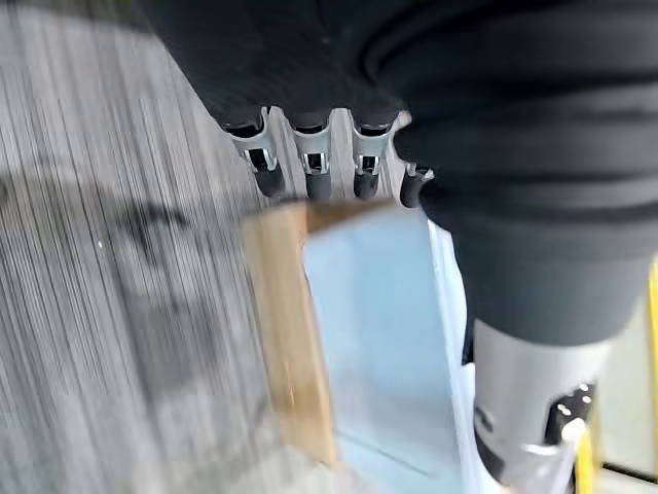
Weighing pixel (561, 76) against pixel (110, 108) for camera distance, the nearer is pixel (561, 76).
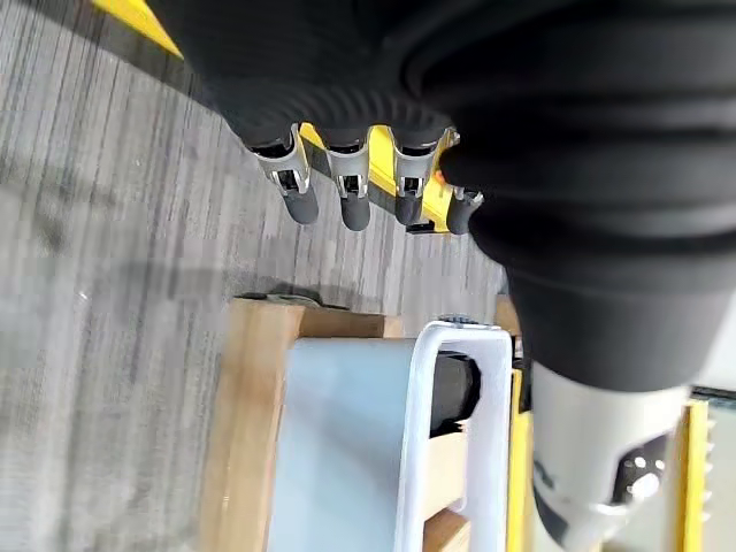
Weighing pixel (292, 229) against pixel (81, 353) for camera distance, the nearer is pixel (81, 353).
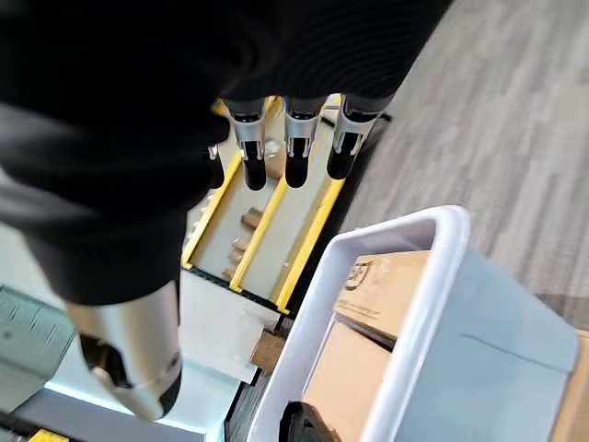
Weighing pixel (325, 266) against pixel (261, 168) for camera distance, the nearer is pixel (261, 168).
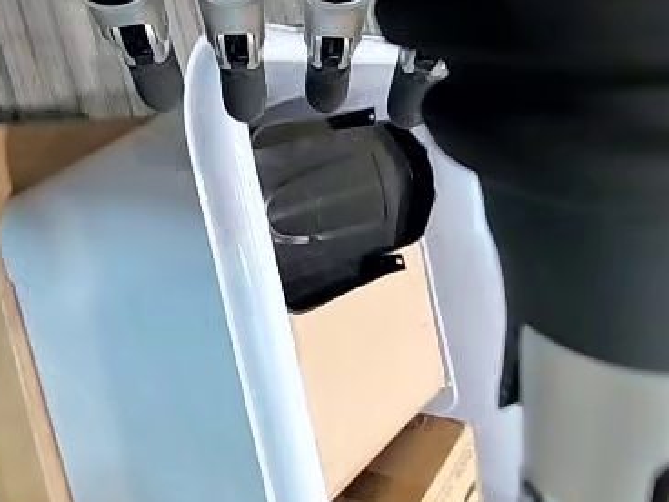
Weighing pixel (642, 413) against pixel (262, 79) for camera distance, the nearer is pixel (642, 413).
